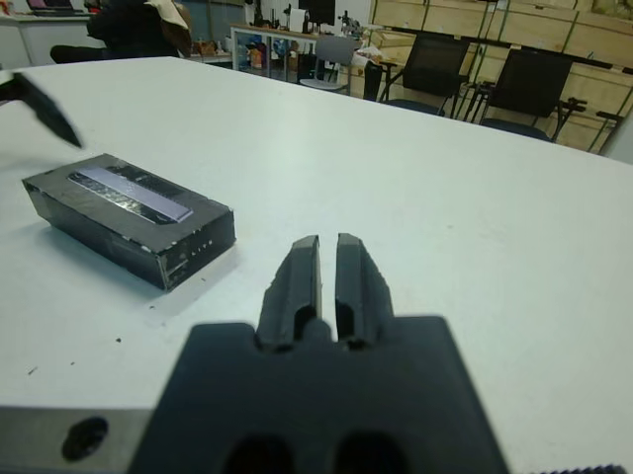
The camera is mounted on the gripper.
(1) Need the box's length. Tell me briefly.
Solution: About 12.3 centimeters, I think.
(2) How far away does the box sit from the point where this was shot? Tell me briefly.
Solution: 15.9 centimeters.
